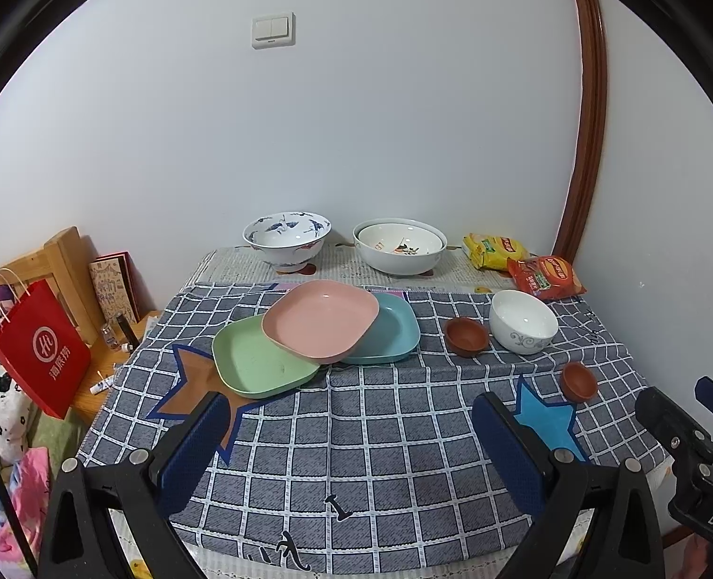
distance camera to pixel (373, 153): 59.1 cm.
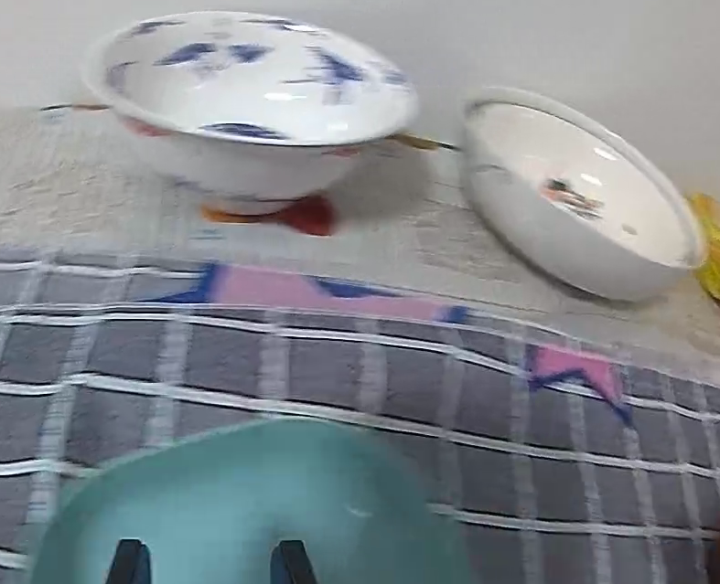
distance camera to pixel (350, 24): 38.3 cm.
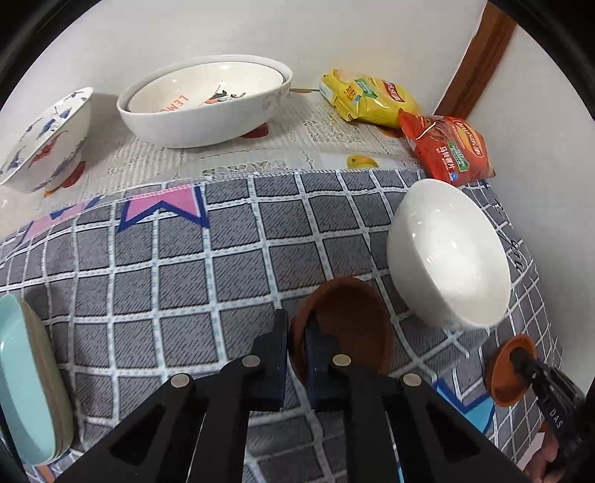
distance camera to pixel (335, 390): 6.4 cm.
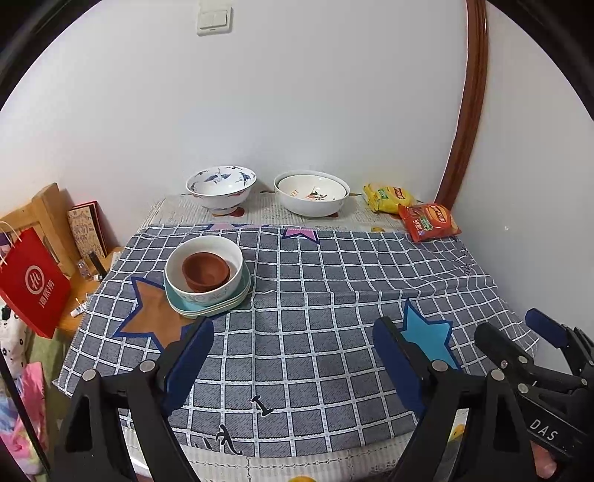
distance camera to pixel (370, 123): 55.5 cm.
